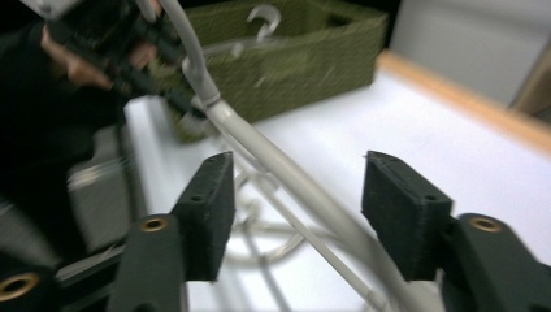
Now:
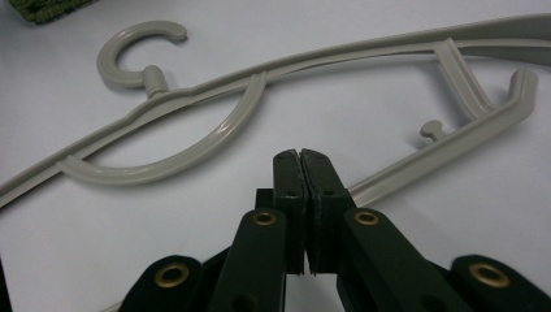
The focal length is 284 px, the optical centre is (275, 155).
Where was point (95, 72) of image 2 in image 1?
hidden
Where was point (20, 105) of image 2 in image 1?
[171, 191]
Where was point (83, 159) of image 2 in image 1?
hidden
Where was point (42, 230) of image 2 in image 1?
hidden
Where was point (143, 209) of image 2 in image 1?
[227, 259]
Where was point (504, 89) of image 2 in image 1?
hidden
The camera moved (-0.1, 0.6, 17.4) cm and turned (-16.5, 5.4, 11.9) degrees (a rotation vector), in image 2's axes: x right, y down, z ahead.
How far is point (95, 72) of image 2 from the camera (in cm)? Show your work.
In image 1: hidden, so can't triangulate
Depth by eye ≈ 19.6 cm
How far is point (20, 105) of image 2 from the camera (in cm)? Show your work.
In image 1: (171, 191)
Lens distortion: small
Without the rotation = (171, 191) rotated by (16.5, -5.4, -11.9) degrees = (142, 133)
Parallax in x = 142 - 20 = 122 px
Pixels from centre = 142 - 275 = -133 px
Depth = (focal length * move right - pixels from centre * move ahead) / parallax = (284 * (-0.1) - (-133) * 17.4) / 122 = (-28.4 - (-2314.2)) / 122 = 2285.8 / 122 = 18.7 cm
